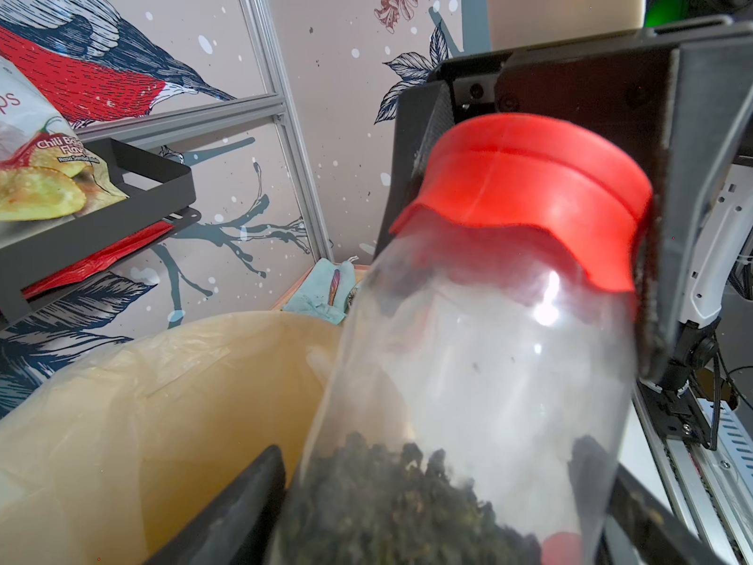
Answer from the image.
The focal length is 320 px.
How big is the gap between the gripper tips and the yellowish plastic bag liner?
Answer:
28.6 cm.
